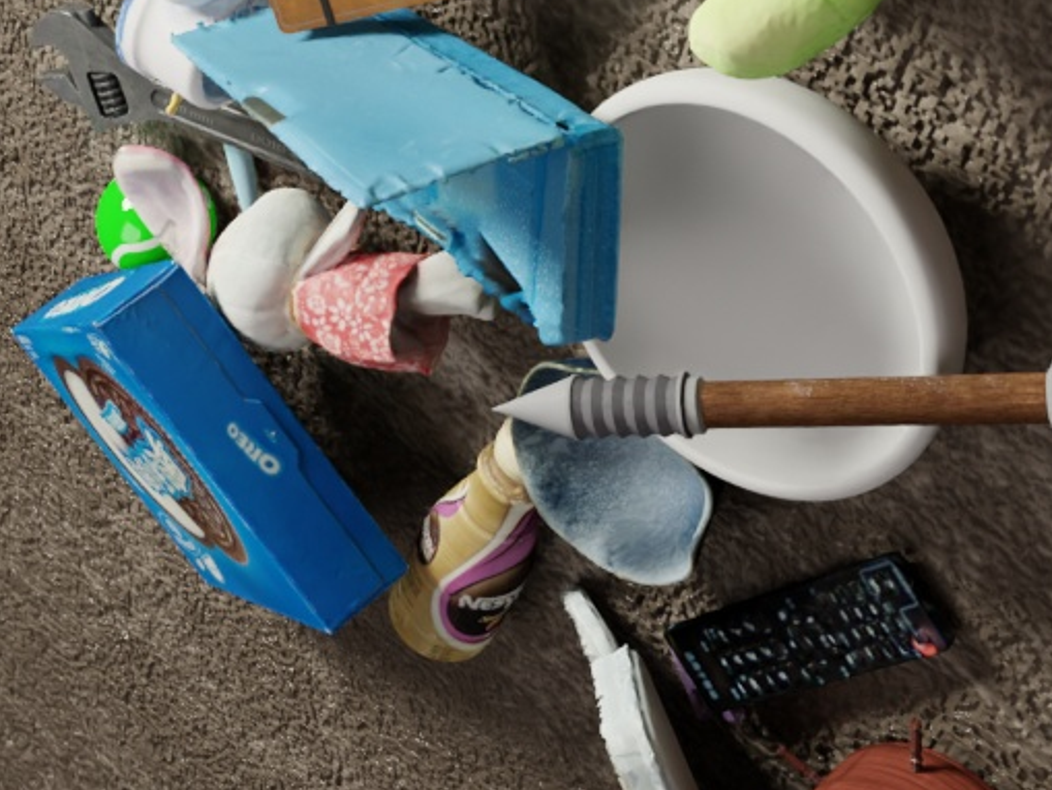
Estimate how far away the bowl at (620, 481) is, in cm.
84.4
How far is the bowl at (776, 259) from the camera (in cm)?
73.6
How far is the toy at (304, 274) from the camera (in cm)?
92.7
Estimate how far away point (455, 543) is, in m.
0.914
